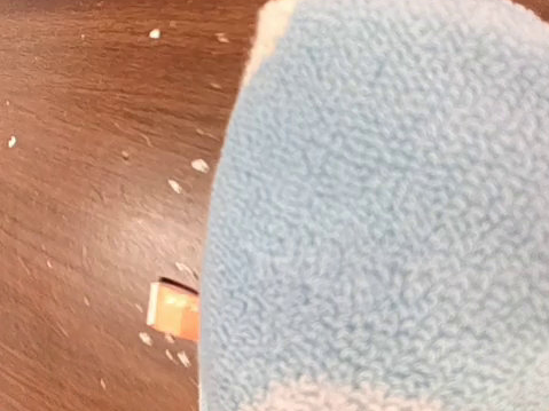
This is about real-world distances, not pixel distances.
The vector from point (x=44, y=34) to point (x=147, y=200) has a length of 3.0in.
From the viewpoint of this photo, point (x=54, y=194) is 4.8in away.
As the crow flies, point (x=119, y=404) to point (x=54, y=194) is 3.3in.
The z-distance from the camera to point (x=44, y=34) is 4.6in.
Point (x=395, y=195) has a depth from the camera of 2.4in.
